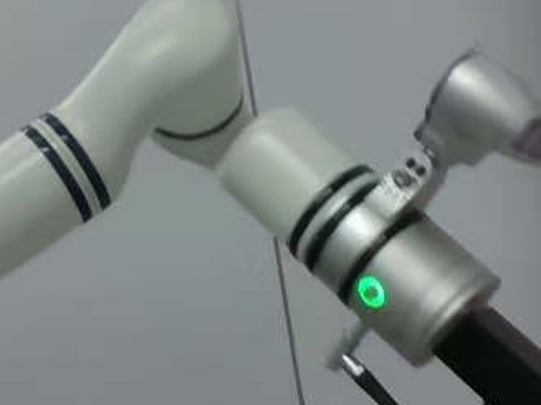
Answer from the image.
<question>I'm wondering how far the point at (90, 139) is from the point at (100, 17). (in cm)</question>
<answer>around 37.1 centimeters</answer>
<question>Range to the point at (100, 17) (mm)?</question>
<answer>around 866 millimeters</answer>
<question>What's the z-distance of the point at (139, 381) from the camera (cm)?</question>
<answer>around 85.9 centimeters</answer>
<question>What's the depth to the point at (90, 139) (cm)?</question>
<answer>around 52.2 centimeters</answer>
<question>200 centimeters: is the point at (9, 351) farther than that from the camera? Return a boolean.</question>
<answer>false</answer>
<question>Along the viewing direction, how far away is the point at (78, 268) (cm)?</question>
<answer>around 85.3 centimeters</answer>
